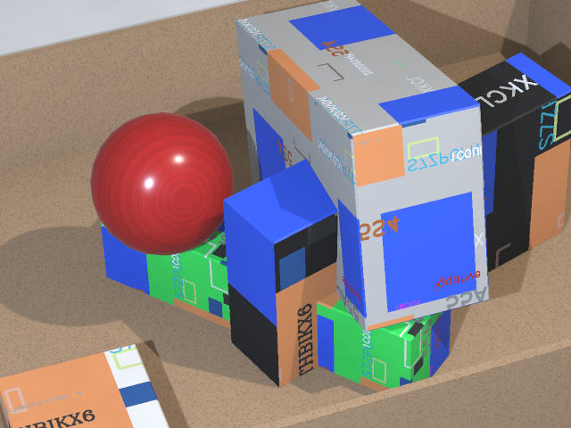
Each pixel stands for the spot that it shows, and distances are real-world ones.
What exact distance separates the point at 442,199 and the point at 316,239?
6.1 centimetres

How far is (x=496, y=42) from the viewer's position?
1179 millimetres

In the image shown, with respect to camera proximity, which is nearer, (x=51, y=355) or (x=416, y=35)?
(x=51, y=355)

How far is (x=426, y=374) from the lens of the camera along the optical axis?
98.1 centimetres

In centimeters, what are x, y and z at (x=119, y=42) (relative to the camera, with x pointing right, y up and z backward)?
(-8.7, 9.0, -108.7)

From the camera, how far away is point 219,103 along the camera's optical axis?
113.7 cm

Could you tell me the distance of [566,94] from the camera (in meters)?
1.004

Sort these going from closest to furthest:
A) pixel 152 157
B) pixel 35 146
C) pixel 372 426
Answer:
pixel 372 426 → pixel 152 157 → pixel 35 146

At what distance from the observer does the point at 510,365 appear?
0.895m

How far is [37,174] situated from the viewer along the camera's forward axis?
111.2 centimetres

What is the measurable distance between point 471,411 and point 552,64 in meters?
0.313

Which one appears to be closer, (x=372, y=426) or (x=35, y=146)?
(x=372, y=426)

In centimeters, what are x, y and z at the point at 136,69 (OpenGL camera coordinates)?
(-8.0, 7.7, -110.2)

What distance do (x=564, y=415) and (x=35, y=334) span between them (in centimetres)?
26.6

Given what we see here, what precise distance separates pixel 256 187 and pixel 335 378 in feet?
0.342

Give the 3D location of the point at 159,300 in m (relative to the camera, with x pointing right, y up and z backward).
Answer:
(-0.063, -0.043, -1.035)

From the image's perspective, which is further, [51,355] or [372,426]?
[51,355]

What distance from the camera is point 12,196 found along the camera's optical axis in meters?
1.099

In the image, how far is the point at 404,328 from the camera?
0.953 m

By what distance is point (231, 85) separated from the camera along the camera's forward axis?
1.131 meters

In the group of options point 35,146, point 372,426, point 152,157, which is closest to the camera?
point 372,426

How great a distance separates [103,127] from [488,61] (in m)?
0.225

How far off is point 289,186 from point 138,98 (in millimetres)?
186
